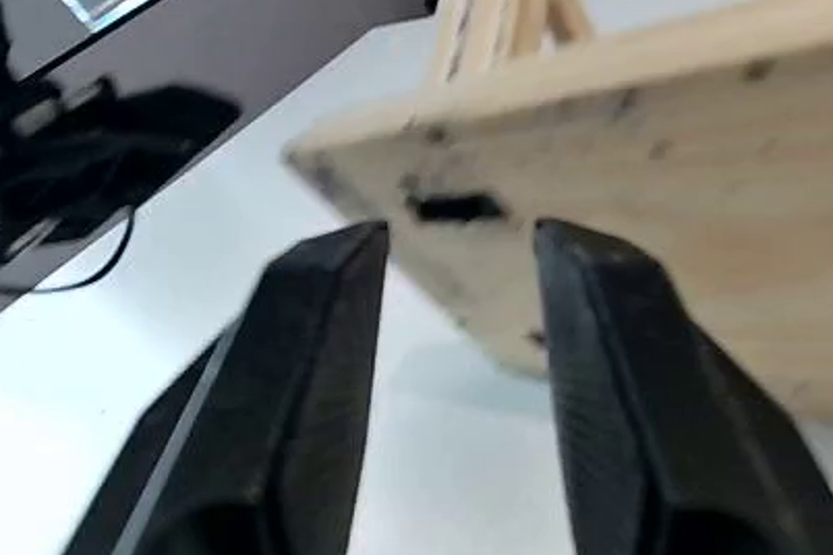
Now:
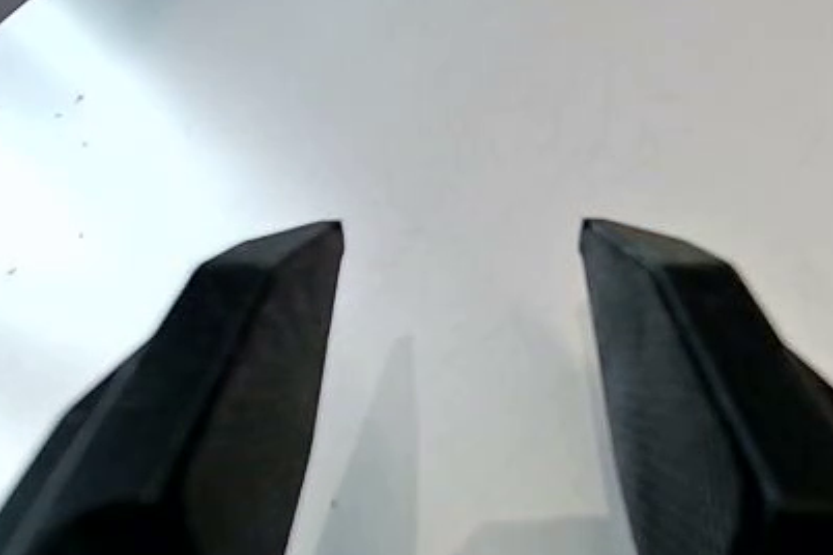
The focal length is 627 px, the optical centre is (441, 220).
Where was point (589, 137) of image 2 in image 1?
[497, 504]
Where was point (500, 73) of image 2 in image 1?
[441, 440]
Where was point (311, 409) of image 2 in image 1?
on the gripper
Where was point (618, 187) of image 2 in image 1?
[514, 548]
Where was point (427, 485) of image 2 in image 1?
out of view
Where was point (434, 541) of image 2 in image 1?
out of view
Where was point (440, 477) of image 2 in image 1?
out of view
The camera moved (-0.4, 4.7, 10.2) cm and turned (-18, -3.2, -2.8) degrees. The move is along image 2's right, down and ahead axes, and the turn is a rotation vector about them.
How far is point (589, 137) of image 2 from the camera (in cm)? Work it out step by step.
Same point in image 1: (497, 504)
Lens distortion: small
With the camera's turn undone = (497, 504) rotated by (18, 3.2, 2.8) degrees = (518, 294)
Parallax in y = 294 − 137 = 157 px
Pixels from centre = 294 − 220 = 74 px
Depth = (focal length × move down − pixels from centre × move ahead) / parallax = (627 × 4.7 − 74 × 10.2) / 157 = (2946.9 − 754.8) / 157 = 2192.1 / 157 = 14.0 cm
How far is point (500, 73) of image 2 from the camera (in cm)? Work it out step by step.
Same point in image 1: (441, 440)
Lens distortion: small
With the camera's turn undone = (441, 440) rotated by (18, 3.2, 2.8) degrees = (470, 235)
Parallax in y = 235 − 73 = 162 px
Pixels from centre = 235 − 220 = 15 px
Depth = (focal length × move down − pixels from centre × move ahead) / parallax = (627 × 4.7 − 15 × 10.2) / 162 = (2946.9 − 153) / 162 = 2793.9 / 162 = 17.2 cm
